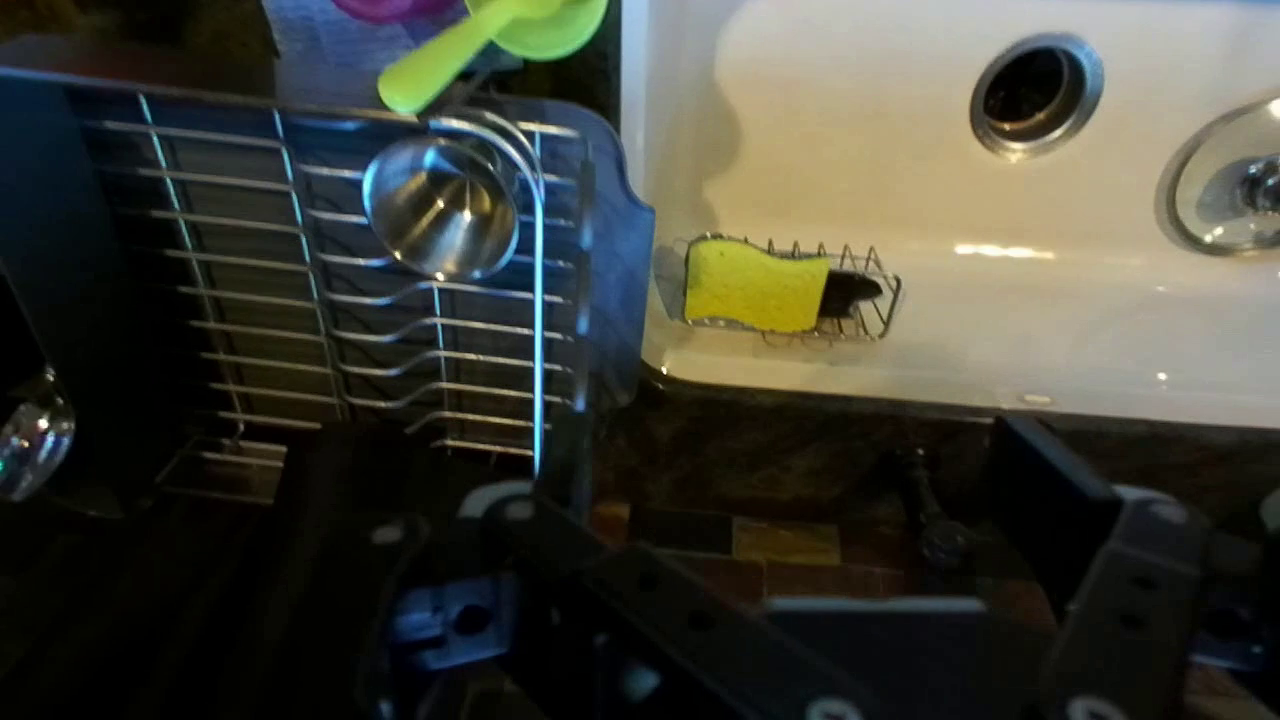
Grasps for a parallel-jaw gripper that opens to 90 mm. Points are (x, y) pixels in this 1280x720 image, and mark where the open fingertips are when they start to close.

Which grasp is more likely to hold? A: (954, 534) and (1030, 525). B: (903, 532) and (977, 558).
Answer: B

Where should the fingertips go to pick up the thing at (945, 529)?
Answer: [[902, 547], [981, 545]]

